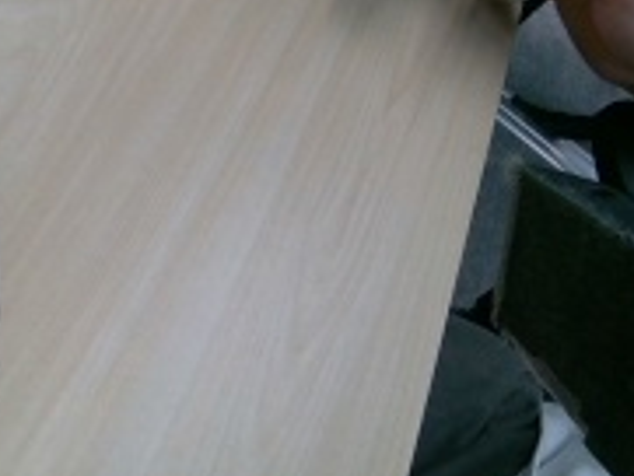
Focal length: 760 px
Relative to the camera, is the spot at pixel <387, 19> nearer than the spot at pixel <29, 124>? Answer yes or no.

no

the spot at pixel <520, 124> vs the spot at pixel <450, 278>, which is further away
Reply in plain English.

The spot at pixel <520, 124> is deeper.

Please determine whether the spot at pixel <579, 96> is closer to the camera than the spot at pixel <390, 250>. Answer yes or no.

no

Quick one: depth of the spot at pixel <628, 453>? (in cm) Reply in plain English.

8.6cm from the camera.

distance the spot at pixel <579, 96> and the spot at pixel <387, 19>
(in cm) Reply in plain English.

Best guess: 142.4cm.

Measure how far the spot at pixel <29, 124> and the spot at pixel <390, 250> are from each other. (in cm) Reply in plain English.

~18.4cm

